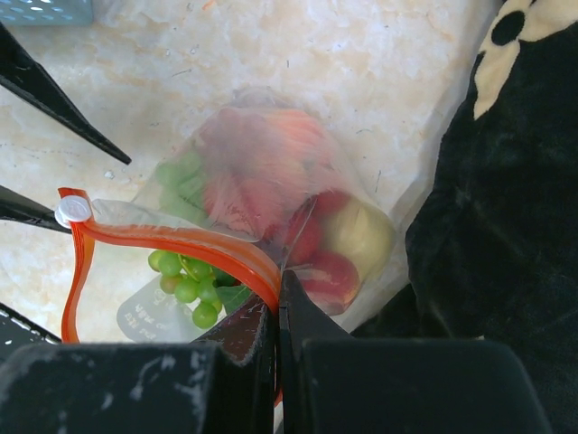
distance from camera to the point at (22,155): 0.327 m
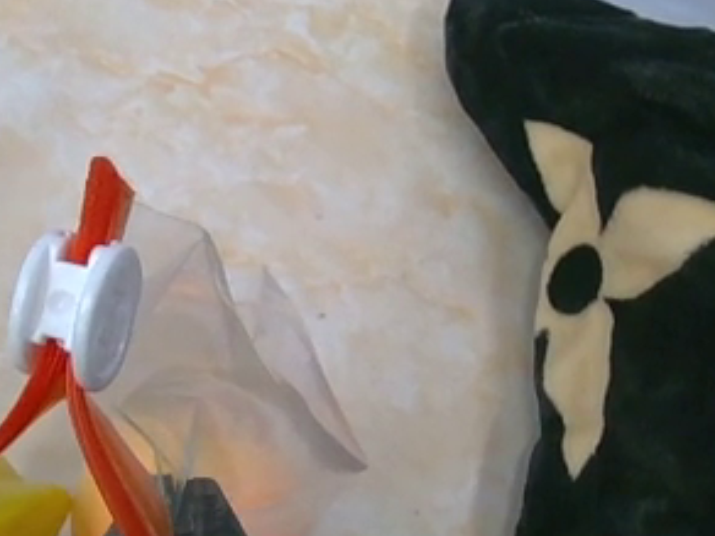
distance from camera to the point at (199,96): 0.476 m
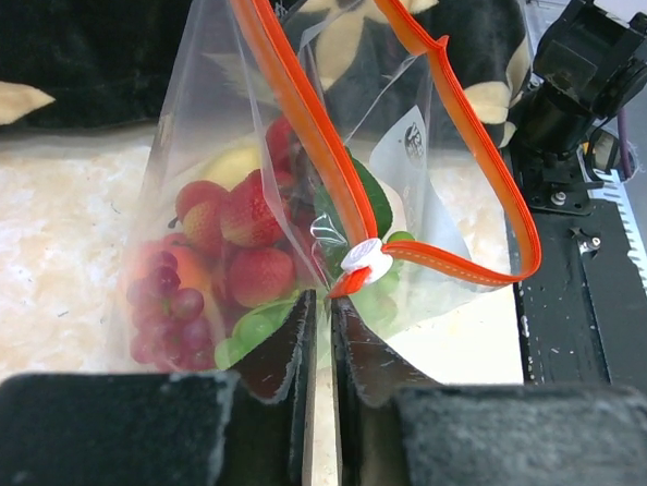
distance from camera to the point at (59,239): 0.357 m
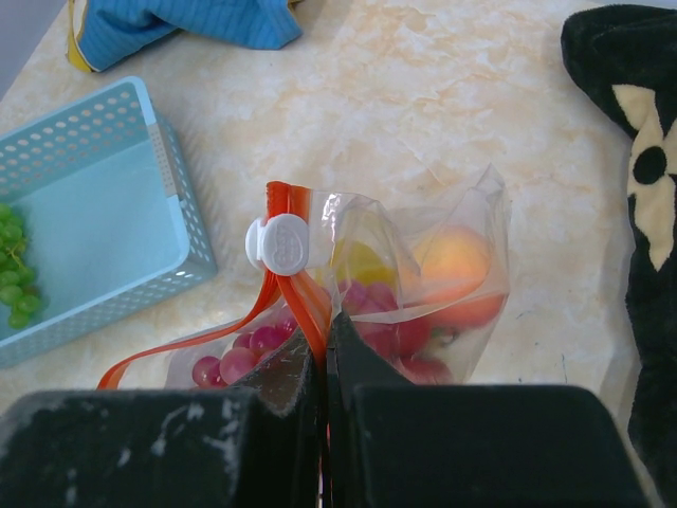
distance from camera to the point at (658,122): 0.320 m
